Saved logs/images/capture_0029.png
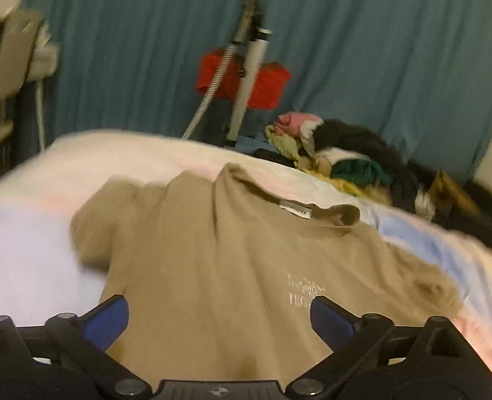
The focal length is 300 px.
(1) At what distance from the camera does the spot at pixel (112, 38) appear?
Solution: 1.31 m.
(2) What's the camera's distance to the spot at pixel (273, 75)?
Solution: 1.04 m.
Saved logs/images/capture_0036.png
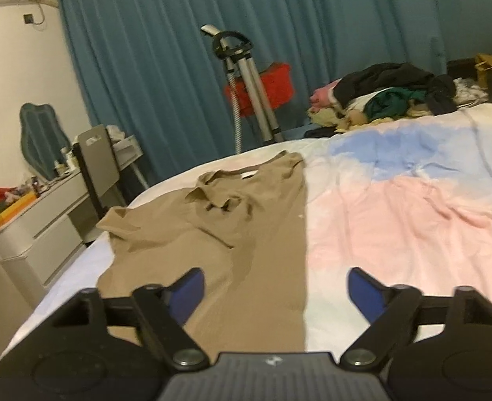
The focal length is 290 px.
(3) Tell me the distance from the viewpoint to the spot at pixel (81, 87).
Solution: 1.93 m.
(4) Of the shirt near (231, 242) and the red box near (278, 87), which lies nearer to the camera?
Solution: The shirt.
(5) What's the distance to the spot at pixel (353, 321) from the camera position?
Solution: 0.26 m.
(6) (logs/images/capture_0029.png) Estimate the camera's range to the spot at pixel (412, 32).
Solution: 1.23 m.
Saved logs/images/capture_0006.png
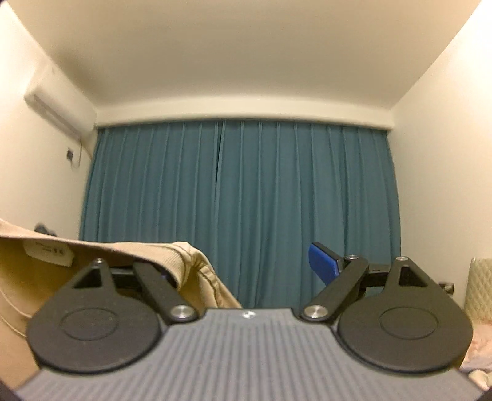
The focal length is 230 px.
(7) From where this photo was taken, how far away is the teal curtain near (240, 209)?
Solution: 1.88 m.
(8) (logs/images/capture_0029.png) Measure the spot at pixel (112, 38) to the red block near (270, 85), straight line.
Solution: 0.91 m.
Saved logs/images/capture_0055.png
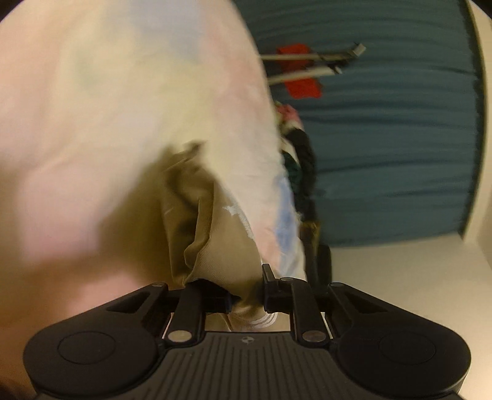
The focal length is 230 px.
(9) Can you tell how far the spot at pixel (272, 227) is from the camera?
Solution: 0.54 m.
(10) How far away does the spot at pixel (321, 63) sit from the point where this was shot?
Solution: 0.92 m.
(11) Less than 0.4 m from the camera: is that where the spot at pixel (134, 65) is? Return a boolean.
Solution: True
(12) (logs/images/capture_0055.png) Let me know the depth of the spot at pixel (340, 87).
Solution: 1.38 m.
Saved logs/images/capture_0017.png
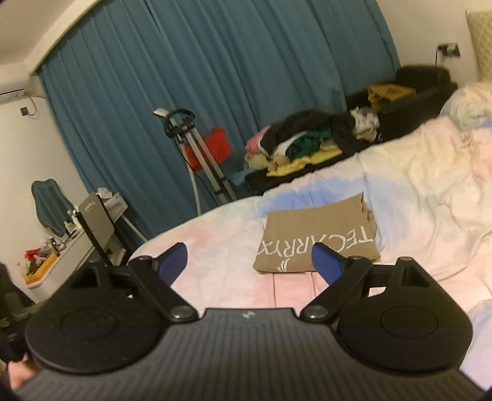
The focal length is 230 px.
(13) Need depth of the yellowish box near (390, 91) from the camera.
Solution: 1.25 m.
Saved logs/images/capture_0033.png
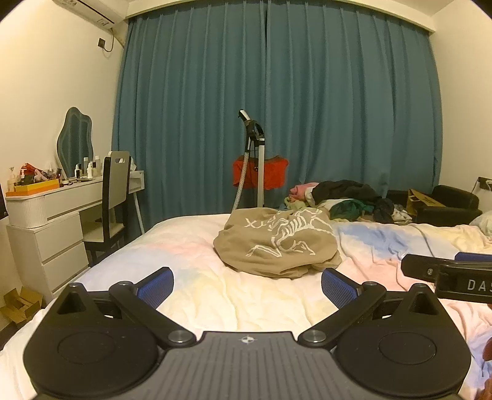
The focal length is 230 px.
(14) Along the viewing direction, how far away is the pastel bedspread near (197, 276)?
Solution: 0.47 m.
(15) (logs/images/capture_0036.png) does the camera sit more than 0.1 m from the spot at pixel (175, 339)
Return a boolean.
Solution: False
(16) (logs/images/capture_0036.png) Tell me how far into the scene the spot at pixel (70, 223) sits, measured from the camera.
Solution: 1.28 m.
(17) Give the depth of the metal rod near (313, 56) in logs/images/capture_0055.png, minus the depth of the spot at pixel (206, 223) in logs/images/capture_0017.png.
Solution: 0.13 m.
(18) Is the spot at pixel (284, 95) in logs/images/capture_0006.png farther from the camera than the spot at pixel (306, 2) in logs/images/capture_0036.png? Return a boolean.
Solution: True
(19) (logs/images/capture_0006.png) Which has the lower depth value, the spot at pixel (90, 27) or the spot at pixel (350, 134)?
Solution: The spot at pixel (90, 27).
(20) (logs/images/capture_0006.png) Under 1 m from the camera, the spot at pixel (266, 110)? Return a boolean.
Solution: False
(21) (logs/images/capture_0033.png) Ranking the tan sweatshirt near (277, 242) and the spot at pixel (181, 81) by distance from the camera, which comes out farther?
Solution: The spot at pixel (181, 81).
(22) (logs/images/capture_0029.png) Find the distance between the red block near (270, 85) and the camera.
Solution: 1.07 m.
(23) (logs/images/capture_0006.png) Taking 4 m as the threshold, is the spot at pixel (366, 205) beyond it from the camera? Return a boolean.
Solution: False
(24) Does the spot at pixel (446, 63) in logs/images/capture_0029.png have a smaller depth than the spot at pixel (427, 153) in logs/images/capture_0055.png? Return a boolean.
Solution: True
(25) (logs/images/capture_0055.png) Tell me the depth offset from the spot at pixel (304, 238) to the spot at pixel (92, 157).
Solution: -1.29 m.
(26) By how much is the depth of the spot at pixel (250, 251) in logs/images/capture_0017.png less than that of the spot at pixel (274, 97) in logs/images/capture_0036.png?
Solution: 0.74 m.
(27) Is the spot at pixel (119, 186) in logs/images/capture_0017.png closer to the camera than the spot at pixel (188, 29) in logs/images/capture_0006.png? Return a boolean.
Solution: False
